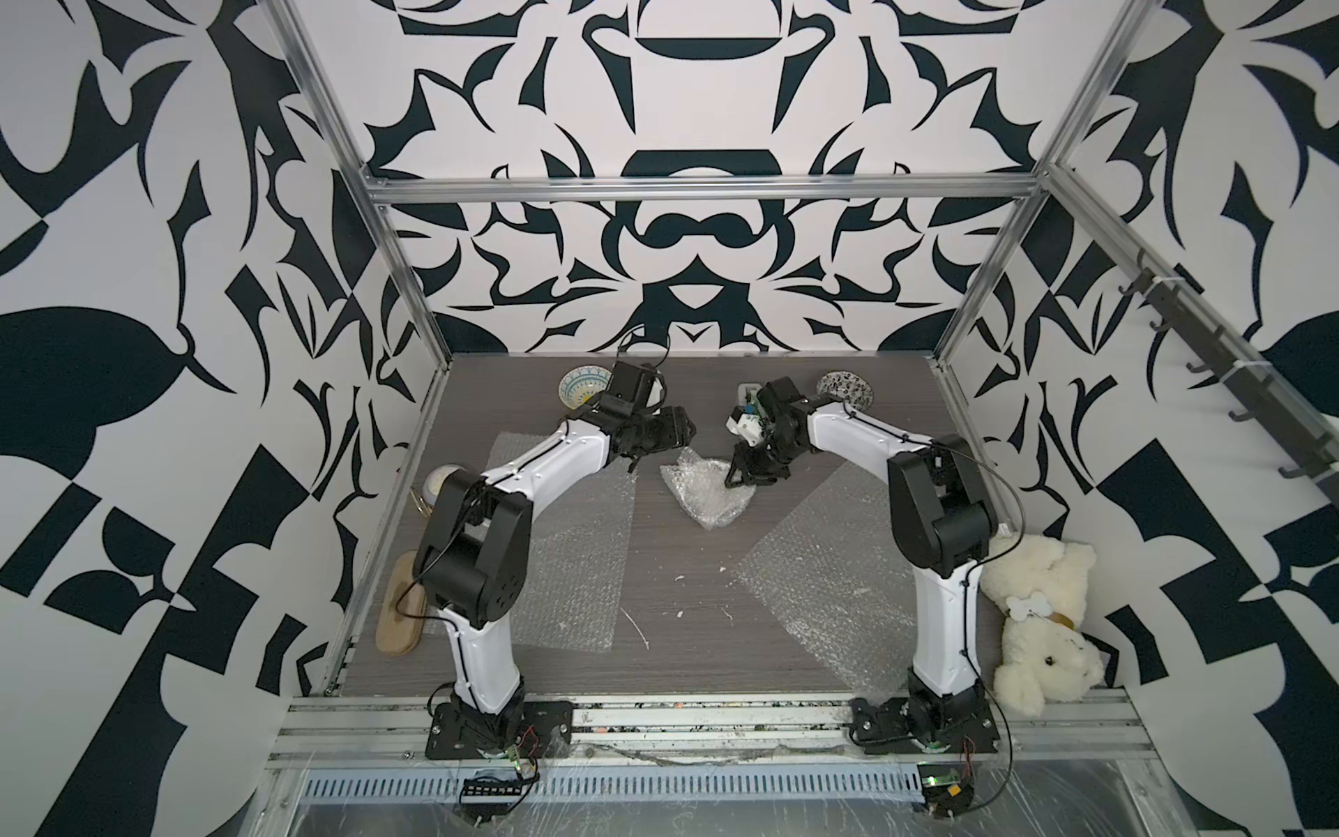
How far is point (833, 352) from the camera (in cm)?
126.8
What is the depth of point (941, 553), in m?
0.56
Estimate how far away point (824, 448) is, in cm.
72.6
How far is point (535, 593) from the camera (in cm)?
88.0
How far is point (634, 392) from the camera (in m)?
0.75
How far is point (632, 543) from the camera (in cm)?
93.3
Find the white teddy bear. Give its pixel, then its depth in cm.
(1018, 574), 83.1 cm
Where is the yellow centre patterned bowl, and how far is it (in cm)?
(578, 385), 113.3 cm
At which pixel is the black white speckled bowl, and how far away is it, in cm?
(849, 386), 113.3 cm
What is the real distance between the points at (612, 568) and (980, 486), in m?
0.58
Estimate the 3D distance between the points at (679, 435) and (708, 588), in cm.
27.1
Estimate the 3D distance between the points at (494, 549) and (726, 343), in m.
0.87
